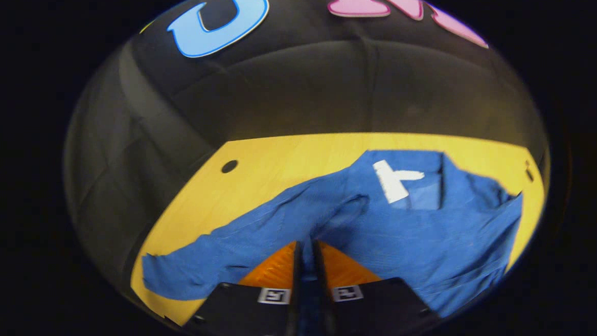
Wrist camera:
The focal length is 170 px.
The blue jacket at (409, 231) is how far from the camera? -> 151 millimeters.
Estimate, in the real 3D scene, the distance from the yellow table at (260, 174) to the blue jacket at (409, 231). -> 306 millimeters.
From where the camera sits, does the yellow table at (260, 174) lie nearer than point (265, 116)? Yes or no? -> Yes.
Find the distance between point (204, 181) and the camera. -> 411 millimeters.
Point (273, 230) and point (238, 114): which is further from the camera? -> Point (238, 114).
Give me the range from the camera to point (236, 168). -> 407 millimeters.
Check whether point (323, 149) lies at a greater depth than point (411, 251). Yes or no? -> Yes.
